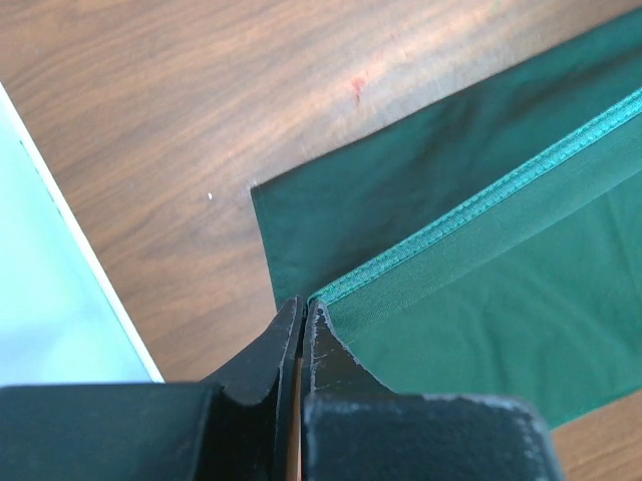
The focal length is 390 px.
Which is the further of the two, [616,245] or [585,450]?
[585,450]

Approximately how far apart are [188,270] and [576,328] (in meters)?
0.319

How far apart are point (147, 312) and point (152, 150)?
125 mm

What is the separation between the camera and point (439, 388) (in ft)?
1.061

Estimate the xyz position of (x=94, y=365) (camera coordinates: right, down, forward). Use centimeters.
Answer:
(-18.7, 9.8, 31.1)

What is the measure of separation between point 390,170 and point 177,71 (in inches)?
6.81

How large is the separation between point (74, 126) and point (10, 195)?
7.2cm

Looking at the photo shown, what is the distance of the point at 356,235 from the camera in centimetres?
30.4

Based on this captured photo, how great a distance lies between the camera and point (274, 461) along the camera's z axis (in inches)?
2.38

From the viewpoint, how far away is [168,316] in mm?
308

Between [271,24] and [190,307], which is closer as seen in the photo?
[271,24]

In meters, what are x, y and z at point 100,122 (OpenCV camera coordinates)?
(-0.167, -0.089, 0.285)

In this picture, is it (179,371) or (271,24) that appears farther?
(179,371)

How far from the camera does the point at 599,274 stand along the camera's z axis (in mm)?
316

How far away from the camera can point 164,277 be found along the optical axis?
0.303 meters

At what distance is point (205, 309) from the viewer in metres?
0.308

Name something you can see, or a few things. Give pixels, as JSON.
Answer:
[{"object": "hemmed napkin", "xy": [472, 271]}]

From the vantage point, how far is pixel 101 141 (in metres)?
0.287
